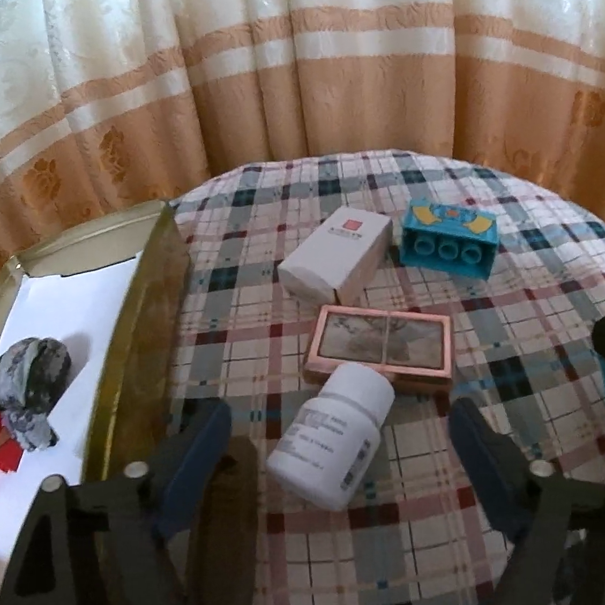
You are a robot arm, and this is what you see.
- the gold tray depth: 115 millimeters
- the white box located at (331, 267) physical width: 49 millimeters
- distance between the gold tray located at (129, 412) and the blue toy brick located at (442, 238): 201 millimeters
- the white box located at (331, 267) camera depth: 186 millimeters
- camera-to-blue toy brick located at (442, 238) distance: 202 millimeters
